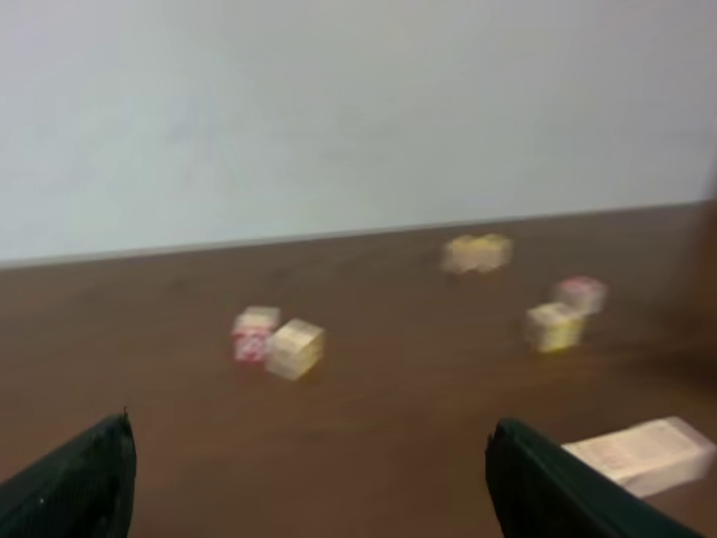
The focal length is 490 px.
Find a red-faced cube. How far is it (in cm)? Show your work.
Pixel: (257, 322)
Edges: (233, 328), (270, 338)
Size in the image = sqrt((270 - 233)^2 + (338 - 328)^2) = 38 px
Actual size: about 3.2 cm
Distance from the camera = focal length * actual size / size in the image = 490 * 3.2 / 38 = 41.3 cm
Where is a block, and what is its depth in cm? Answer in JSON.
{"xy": [653, 456], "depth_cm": 30.4}
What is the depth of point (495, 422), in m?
0.367
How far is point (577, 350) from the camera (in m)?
0.459
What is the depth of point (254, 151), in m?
0.596
